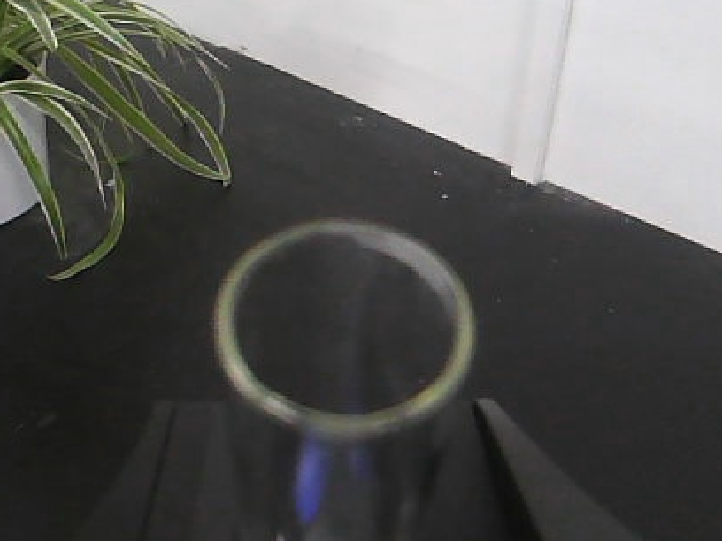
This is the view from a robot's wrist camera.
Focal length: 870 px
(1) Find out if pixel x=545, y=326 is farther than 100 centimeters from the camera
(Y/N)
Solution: N
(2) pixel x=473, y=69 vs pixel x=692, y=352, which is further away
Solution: pixel x=473, y=69
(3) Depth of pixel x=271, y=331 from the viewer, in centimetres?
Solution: 10.2 centimeters
